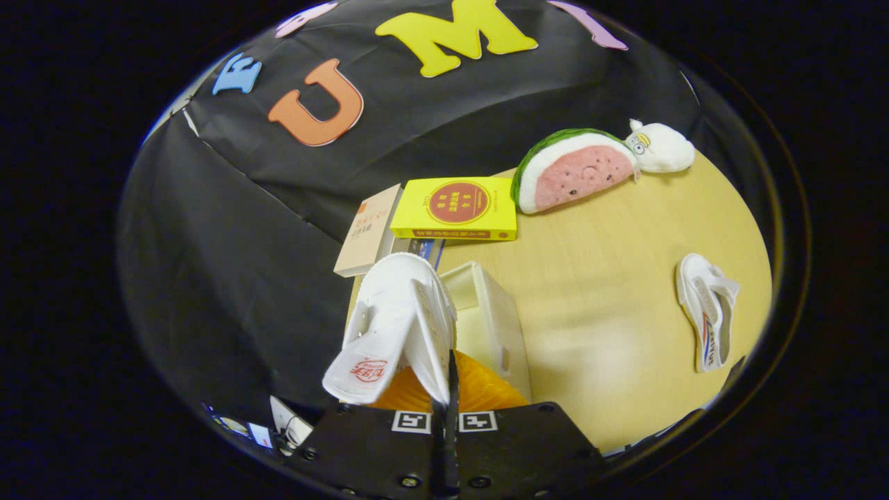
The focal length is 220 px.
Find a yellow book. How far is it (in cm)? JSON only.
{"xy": [452, 207], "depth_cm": 47.7}
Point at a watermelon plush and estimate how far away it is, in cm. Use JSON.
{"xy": [581, 160], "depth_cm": 34.3}
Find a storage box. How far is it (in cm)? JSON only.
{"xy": [489, 328], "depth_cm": 22.6}
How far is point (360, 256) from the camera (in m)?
0.494
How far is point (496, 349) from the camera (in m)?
0.211
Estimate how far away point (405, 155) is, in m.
0.647
